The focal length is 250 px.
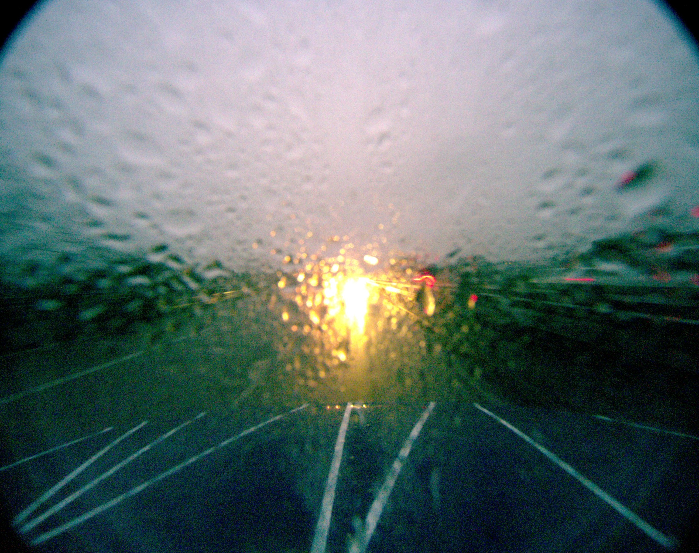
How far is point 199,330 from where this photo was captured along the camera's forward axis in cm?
855

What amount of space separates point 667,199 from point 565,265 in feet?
50.7

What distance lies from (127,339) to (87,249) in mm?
17733

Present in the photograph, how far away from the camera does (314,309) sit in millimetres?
13564

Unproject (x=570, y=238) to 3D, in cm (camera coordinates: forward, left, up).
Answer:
(4462, -3997, 734)

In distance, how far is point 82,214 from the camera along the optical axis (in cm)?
1501

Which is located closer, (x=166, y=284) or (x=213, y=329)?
(x=213, y=329)

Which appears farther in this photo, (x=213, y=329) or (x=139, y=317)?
(x=139, y=317)

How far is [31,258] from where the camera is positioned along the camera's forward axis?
15.2 m

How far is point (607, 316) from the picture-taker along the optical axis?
4.42m

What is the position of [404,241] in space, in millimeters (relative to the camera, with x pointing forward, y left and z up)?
(2984, -650, 457)

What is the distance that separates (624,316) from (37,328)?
13.7 metres

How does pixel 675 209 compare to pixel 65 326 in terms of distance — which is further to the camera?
pixel 675 209

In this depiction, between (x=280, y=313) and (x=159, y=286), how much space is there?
14591 mm

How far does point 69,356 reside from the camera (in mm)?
5962

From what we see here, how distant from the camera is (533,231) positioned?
2.13 metres

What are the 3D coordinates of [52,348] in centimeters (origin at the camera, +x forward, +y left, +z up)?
(679, 827, -190)

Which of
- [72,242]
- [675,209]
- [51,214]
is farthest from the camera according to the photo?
[675,209]

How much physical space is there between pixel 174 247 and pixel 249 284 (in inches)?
716

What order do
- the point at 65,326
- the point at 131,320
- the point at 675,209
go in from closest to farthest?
1. the point at 65,326
2. the point at 131,320
3. the point at 675,209

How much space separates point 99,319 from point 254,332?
223 inches

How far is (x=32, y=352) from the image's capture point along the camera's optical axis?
6.42 m

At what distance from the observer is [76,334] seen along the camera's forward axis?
25.5ft
